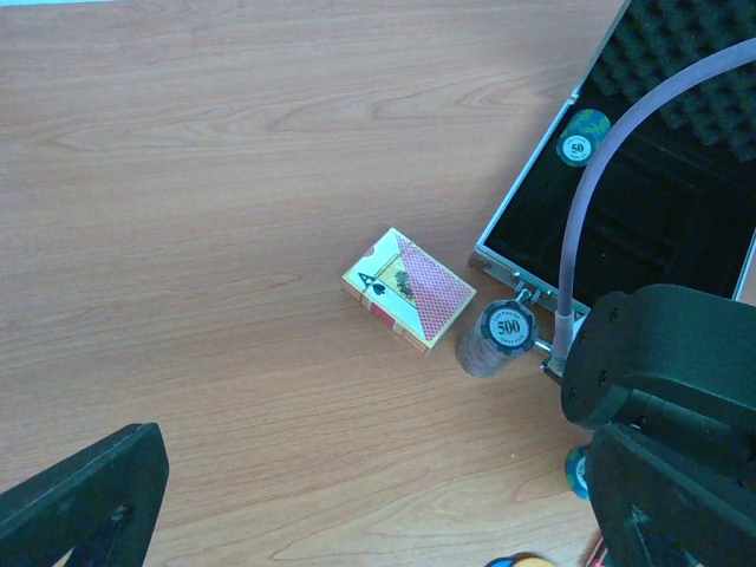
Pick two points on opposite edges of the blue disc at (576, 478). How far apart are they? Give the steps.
Actual span ≈ 3.1 cm
Edges: (575, 449), (577, 495)
Apparent span = √((577 - 575)² + (495 - 449)²) = 46 px
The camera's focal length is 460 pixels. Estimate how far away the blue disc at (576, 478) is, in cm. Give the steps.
Depth = focal length × actual span / apparent span = 460 × 3.1 / 46 = 31.0 cm
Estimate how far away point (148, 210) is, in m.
0.408
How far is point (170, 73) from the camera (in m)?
0.476
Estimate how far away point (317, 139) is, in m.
0.453
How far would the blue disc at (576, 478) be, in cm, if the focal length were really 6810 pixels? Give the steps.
Depth = focal length × actual span / apparent span = 6810 × 3.1 / 46 = 458.9 cm
